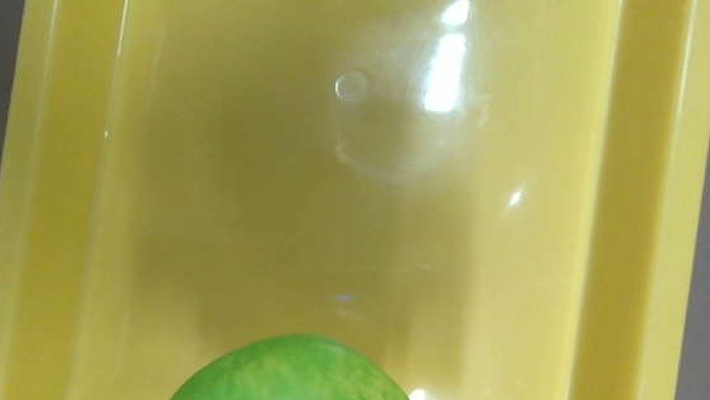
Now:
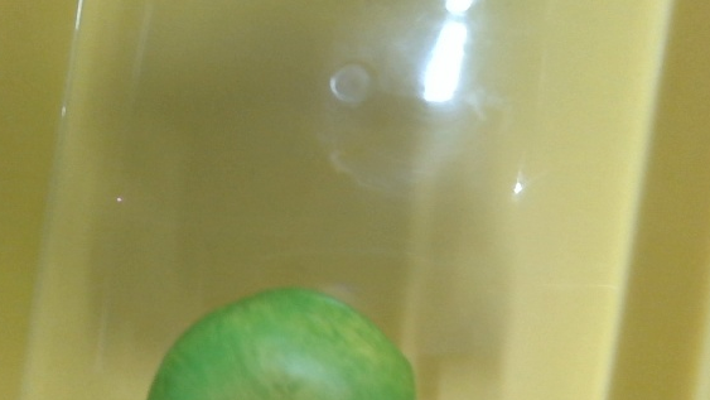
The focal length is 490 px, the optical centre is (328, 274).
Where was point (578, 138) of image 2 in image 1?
[546, 130]
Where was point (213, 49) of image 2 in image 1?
[235, 60]
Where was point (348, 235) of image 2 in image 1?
[351, 215]
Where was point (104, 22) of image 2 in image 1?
[142, 38]
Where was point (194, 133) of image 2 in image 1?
[219, 130]
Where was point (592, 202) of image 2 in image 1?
[559, 184]
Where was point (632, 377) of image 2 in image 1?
[596, 333]
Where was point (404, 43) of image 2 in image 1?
[396, 52]
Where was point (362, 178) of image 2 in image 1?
[362, 167]
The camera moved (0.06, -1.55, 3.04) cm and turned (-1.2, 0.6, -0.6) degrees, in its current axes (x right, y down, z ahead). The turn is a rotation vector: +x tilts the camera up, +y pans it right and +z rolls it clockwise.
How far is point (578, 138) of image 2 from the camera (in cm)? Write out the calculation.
Match in image 1: (546, 130)
Lens distortion: small
Corrected for the turn = (546, 130) rotated by (1.2, -0.6, 0.6) degrees = (543, 122)
Parallax in x = 543 - 578 = -35 px
Pixels from centre = 543 - 328 = 215 px
Depth = (focal length × move right - pixels from centre × move ahead) / parallax = (490 × 0.06 - 215 × 3.04) / (-35) = (29.4 - 653.6) / (-35) = -624.2 / (-35) = 17.8 cm
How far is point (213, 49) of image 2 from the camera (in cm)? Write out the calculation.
Match in image 1: (235, 60)
Lens distortion: small
Corrected for the turn = (235, 60) rotated by (1.2, -0.6, 0.6) degrees = (231, 46)
Parallax in x = 231 - 213 = 18 px
Pixels from centre = 231 - 328 = -97 px
Depth = (focal length × move right - pixels from centre × move ahead) / parallax = (490 × 0.06 - (-97) × 3.04) / 18 = (29.4 - (-294.88)) / 18 = 324.28 / 18 = 18.0 cm
